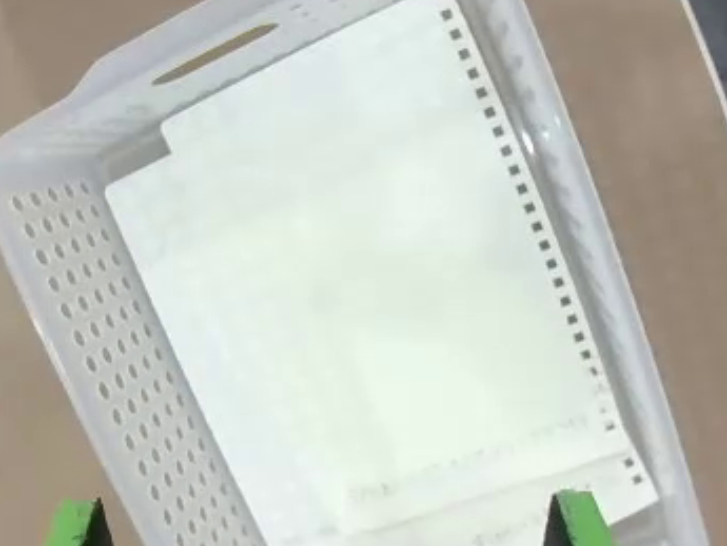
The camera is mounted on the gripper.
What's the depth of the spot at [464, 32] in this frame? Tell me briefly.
Somewhere near 30.1 cm.
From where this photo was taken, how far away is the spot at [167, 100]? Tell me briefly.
Roughly 30.2 cm from the viewpoint.
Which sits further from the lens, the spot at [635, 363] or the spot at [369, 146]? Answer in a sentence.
The spot at [369, 146], it's more distant.
